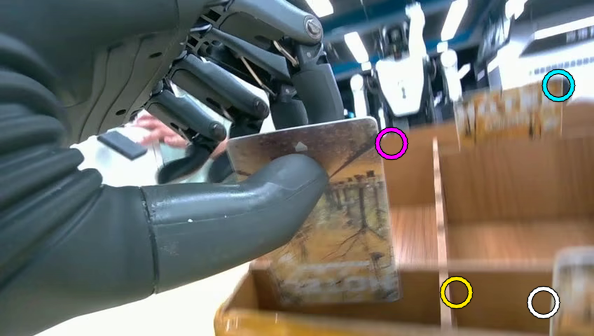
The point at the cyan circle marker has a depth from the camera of 16.1 centimeters.
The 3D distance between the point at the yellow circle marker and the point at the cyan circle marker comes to 13.0 centimeters.
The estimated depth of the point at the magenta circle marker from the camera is 23.1 centimeters.
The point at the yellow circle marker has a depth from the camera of 11.6 centimeters.
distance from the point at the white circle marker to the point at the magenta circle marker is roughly 14.2 centimeters
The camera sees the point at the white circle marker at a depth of 10.7 centimeters.
